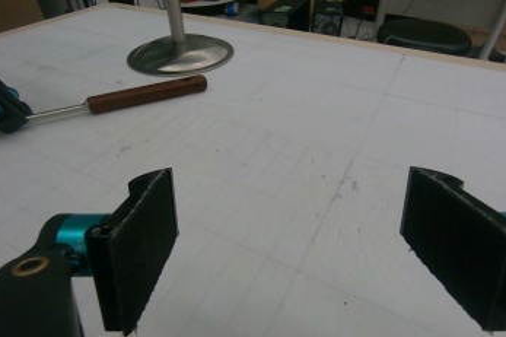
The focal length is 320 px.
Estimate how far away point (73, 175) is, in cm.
25.5
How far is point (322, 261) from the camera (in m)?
0.194
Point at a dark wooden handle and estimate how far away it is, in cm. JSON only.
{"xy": [111, 101], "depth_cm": 32.5}
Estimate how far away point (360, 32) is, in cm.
218.1
